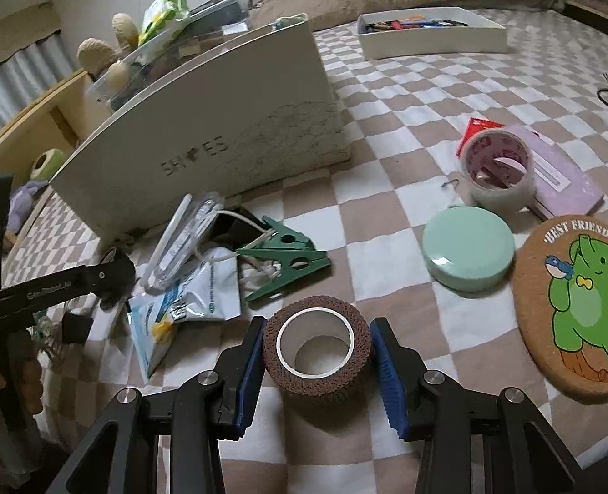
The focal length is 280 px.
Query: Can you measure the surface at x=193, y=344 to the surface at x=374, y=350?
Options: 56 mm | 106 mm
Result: 106 mm
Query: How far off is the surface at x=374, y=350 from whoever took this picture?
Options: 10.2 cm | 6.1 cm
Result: 10.2 cm
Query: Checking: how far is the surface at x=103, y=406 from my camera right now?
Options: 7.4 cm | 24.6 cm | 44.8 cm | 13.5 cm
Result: 13.5 cm
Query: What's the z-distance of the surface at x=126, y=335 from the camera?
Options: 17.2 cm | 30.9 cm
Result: 17.2 cm
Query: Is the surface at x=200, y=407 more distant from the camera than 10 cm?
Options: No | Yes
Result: No
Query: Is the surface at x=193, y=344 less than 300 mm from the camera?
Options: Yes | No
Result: Yes
